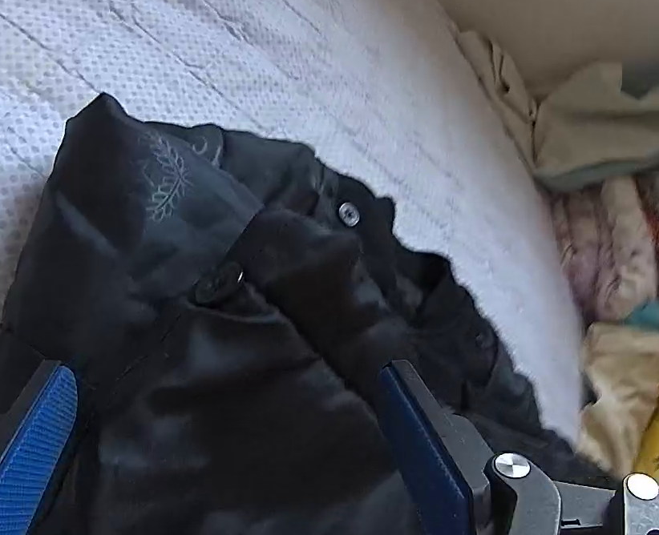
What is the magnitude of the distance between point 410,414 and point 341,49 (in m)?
0.436

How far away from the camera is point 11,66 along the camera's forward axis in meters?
0.198

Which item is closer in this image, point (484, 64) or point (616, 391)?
point (616, 391)

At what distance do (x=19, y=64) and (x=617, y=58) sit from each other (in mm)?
1053

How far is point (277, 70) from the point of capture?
0.370 meters

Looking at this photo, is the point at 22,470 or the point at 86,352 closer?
the point at 22,470

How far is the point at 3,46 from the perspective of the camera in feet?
0.644

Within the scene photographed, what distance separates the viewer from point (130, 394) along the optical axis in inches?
5.85

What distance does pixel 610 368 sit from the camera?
74.9 cm

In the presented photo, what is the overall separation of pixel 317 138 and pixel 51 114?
0.217 meters

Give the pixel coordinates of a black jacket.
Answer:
(237, 336)

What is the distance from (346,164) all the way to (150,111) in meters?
0.185

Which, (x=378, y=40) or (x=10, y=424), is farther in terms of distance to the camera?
(x=378, y=40)

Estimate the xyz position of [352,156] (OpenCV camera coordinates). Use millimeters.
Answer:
(21, -94, 414)

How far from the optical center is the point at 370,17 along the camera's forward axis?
1.805 feet

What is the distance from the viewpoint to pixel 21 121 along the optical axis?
0.196 metres

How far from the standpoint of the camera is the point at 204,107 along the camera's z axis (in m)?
0.298

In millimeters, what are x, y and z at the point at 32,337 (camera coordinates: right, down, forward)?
(-92, 24, 133)
